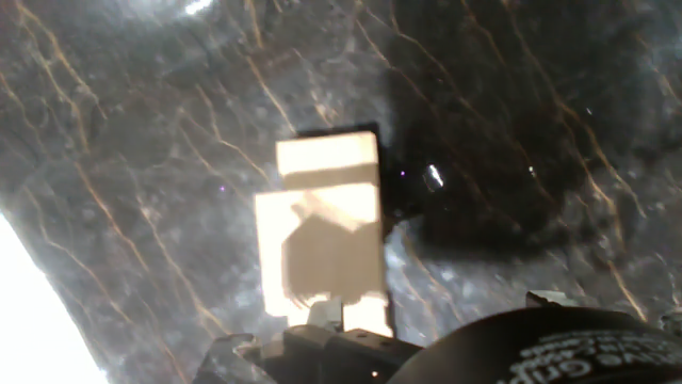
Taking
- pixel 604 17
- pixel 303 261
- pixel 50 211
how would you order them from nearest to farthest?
1. pixel 303 261
2. pixel 604 17
3. pixel 50 211

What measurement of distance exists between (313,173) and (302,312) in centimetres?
8.9

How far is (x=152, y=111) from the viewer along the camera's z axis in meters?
0.349

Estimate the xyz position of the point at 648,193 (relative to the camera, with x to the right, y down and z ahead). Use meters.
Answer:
(0.210, -0.001, 0.338)

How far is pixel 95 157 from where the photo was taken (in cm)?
35.2

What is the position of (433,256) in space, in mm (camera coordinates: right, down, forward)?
(61, 44, 346)

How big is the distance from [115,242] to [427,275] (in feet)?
0.752

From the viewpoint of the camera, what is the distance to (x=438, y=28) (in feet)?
1.109

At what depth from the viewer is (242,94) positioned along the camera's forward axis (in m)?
0.345

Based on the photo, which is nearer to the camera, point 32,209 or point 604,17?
point 604,17

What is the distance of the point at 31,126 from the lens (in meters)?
0.352

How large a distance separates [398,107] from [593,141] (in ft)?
0.452

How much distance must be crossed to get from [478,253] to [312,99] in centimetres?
16.1

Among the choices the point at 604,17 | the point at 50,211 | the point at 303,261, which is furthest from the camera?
the point at 50,211

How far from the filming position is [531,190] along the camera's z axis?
1.120 ft

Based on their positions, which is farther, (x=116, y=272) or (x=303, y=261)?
(x=116, y=272)

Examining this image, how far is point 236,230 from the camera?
0.351 m

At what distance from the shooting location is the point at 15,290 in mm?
360

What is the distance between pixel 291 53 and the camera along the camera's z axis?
0.343 m

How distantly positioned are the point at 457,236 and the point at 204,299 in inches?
7.49

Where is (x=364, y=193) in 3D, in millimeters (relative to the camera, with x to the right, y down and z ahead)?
(8, -1, 230)

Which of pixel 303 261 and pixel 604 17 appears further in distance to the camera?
pixel 604 17

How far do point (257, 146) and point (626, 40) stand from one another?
267 millimetres
